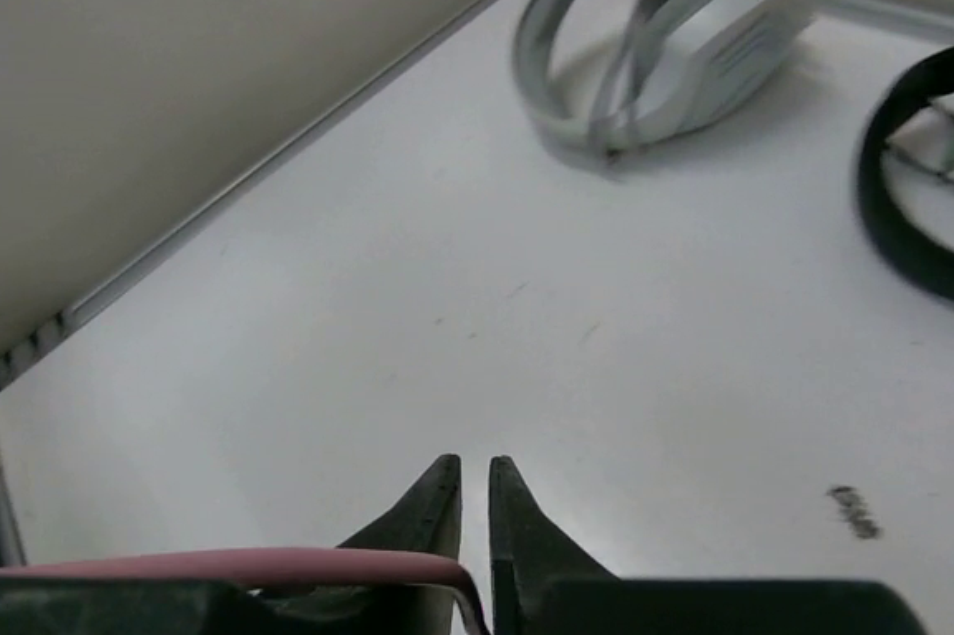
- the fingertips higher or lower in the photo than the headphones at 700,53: lower
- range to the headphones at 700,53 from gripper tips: 344 mm
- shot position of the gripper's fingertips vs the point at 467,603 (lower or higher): higher
